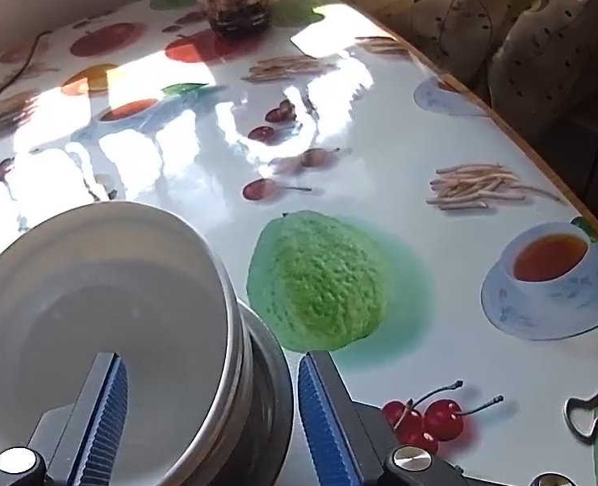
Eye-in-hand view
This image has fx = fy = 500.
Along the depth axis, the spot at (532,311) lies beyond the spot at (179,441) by 100 millimetres.
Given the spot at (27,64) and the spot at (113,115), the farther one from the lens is the spot at (27,64).
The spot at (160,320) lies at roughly 150 millimetres from the camera.
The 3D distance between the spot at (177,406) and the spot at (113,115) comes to 323 millimetres.
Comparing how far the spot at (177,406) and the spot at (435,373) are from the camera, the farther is the spot at (435,373).
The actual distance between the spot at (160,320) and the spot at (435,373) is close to 126 millimetres.
